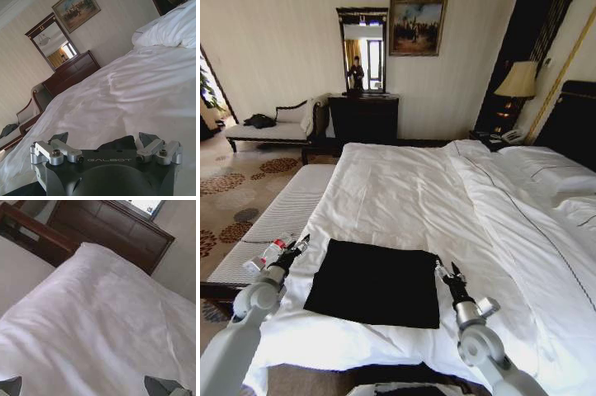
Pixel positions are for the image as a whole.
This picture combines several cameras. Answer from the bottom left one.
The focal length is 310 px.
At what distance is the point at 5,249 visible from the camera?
1.32 meters

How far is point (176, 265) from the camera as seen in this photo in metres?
3.51

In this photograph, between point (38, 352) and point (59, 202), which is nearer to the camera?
point (38, 352)

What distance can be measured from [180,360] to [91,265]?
557mm

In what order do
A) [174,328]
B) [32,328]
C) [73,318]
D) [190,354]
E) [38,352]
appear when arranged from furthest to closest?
1. [174,328]
2. [190,354]
3. [73,318]
4. [32,328]
5. [38,352]

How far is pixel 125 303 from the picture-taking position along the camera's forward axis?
861 millimetres

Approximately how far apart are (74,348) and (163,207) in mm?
3171

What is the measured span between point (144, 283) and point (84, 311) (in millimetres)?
714

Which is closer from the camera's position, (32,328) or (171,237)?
(32,328)

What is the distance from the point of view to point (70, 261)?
3.962 ft

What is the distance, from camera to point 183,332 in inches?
35.90

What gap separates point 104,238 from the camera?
3.04m

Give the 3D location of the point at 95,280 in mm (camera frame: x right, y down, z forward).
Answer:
(-9, -55, 967)

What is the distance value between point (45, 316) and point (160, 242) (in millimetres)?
2656

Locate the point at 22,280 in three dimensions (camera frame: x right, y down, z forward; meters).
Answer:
(-0.277, -0.064, 1.099)

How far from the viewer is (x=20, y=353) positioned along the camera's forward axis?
373mm

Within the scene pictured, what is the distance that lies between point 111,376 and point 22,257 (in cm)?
100.8

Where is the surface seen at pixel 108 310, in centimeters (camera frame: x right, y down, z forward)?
(2.3, 3.1, 74.4)

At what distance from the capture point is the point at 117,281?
1051 mm

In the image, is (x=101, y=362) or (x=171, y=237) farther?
(x=171, y=237)

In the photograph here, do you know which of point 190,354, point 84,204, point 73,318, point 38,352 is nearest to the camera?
point 38,352

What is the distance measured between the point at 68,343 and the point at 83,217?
2.68 meters

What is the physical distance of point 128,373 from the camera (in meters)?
0.48
